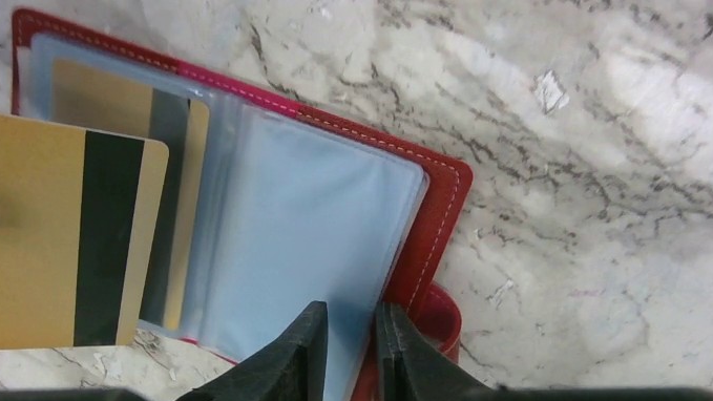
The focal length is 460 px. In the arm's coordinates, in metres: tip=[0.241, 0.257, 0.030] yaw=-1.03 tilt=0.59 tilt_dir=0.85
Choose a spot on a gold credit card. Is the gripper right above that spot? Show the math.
Gold credit card: at (38, 289)
Going straight down, the gripper lands at: (358, 300)
Error right in the picture ≈ -0.087 m
Error up in the picture ≈ 0.013 m
Picture right, in the arm's axes = (cos(yaw), sin(yaw)) = (cos(-1.03), sin(-1.03)) = (0.515, -0.857)
Picture up, in the arm's axes = (-sin(yaw), cos(yaw)) = (0.857, 0.515)
Move = error right · picture right + error up · picture up = -0.087 · (0.515, -0.857) + 0.013 · (0.857, 0.515) = (-0.034, 0.081) m
New position = tip + move = (0.241, 0.257) + (-0.034, 0.081) = (0.207, 0.338) m
Length of the move = √((-0.034)² + 0.081²) = 0.088 m
Lined up (within 0.02 m)? 0.088 ≥ 0.02, so no
